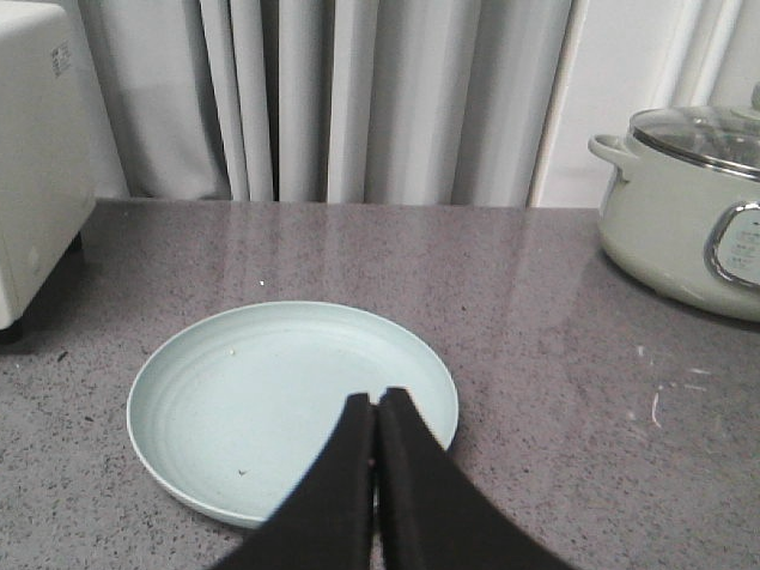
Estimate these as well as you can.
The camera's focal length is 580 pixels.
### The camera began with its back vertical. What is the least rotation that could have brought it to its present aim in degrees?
29

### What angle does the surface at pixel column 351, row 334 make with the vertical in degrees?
46

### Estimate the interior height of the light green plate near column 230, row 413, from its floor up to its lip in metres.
0.022

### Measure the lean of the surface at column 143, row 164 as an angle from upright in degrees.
1

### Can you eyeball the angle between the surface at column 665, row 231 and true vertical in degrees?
2

